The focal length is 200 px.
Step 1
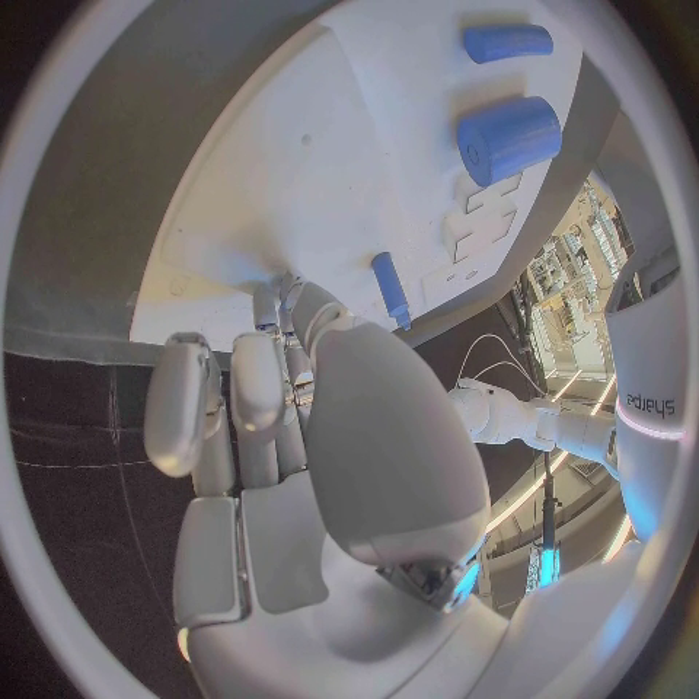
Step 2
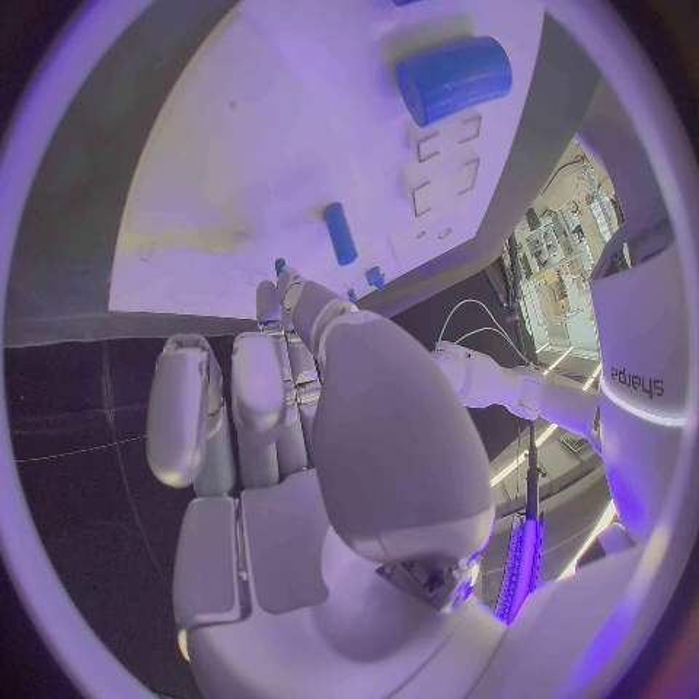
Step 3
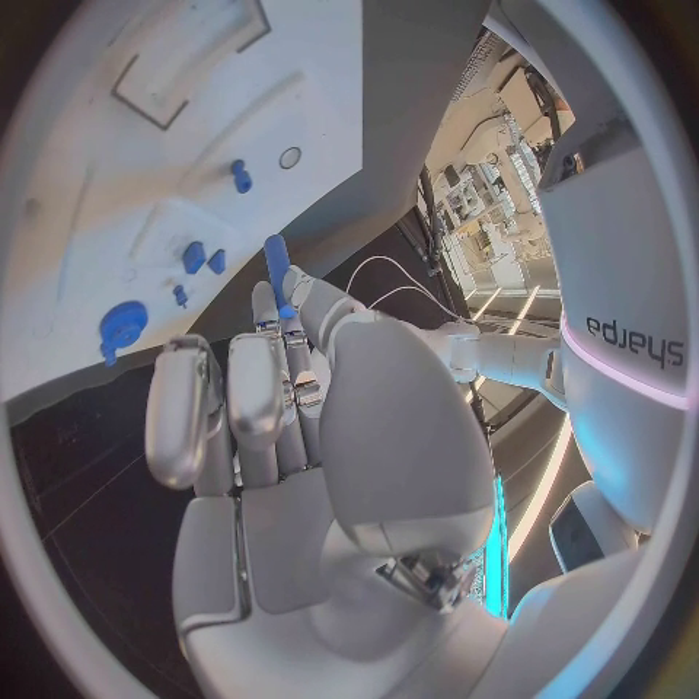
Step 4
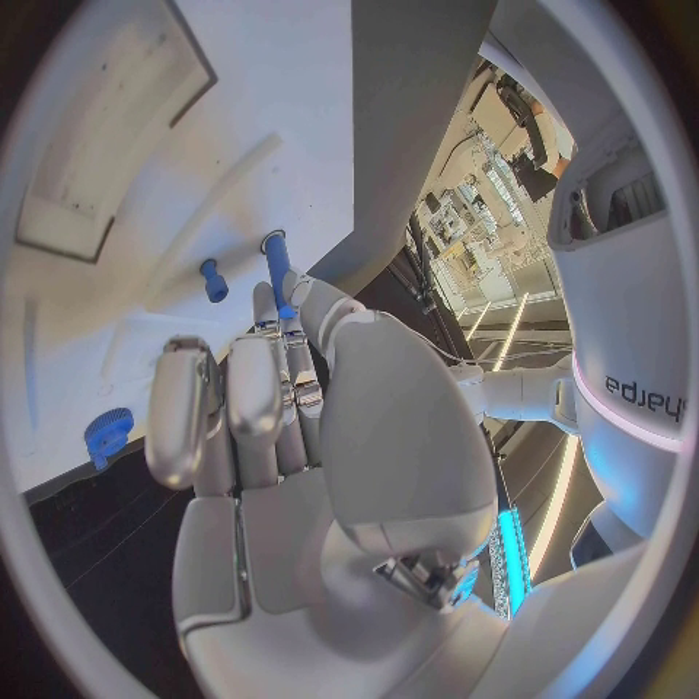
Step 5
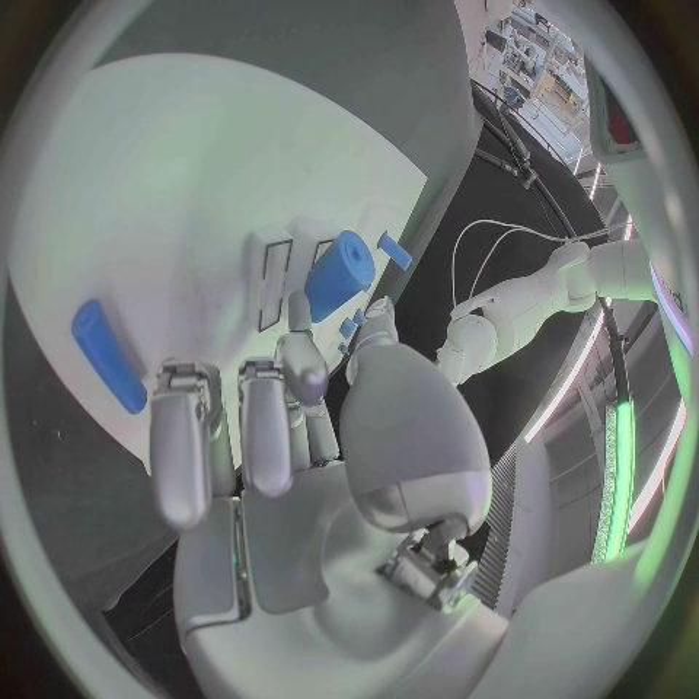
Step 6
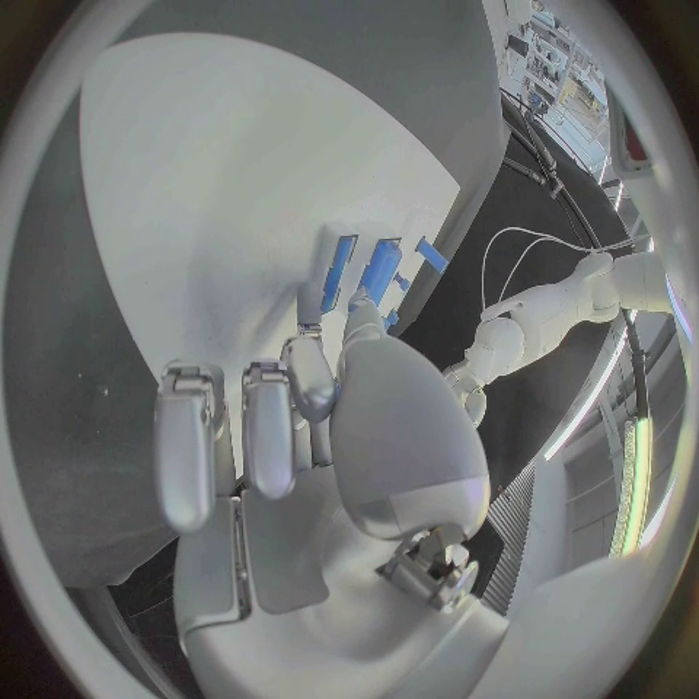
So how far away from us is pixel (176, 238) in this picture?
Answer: 2.2 inches.
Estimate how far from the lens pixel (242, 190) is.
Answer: 2.5 inches.
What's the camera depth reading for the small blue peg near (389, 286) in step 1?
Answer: 5.6 inches.
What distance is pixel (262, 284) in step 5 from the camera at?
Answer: 4.2 inches.
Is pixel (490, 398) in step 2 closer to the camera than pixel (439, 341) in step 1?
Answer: Yes.
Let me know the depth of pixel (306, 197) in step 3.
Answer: 9.0 inches.
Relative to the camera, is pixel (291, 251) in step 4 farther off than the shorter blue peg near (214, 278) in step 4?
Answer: Yes.
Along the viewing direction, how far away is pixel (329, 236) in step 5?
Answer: 4.8 inches.
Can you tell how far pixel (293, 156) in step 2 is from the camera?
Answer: 4.1 inches.
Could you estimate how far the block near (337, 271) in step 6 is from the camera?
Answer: 4.9 inches.
